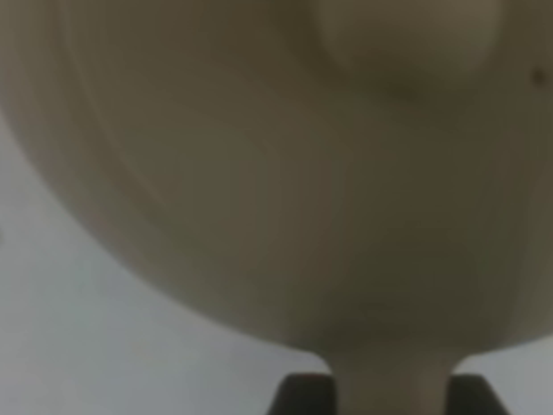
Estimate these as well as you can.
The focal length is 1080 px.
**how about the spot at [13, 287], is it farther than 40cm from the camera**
No

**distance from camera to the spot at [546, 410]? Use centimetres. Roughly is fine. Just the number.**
19

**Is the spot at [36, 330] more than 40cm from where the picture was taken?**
No

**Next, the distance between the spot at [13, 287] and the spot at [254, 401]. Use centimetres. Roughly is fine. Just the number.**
5

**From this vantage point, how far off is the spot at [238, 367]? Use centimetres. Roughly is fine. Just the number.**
19

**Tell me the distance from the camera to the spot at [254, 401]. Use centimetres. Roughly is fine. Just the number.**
19

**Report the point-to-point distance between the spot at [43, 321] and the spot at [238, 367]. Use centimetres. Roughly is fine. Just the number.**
4

